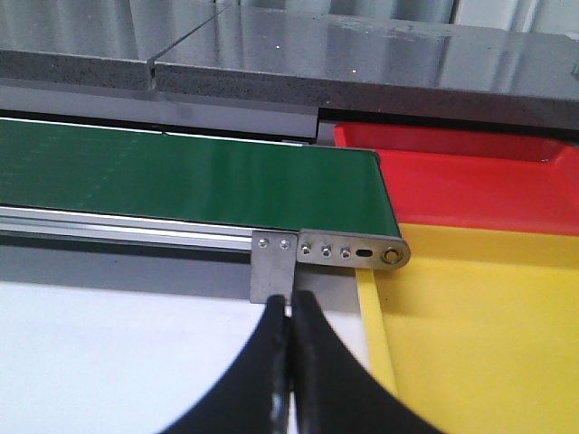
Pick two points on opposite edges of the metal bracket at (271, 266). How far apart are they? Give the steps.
True size ≈ 3.2 cm
Opposite edges: (251, 266), (294, 267)
Apparent size = √((294 - 251)² + (267 - 266)²) = 43 px
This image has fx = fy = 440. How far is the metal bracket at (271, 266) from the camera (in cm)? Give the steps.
Depth = focal length × true size / apparent size = 440 × 3.2 / 43 = 32.7 cm
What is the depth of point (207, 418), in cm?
6.4
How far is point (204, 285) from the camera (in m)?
0.366
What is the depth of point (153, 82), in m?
0.590
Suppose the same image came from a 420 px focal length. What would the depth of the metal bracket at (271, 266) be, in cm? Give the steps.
Depth = focal length × true size / apparent size = 420 × 3.2 / 43 = 31.3 cm
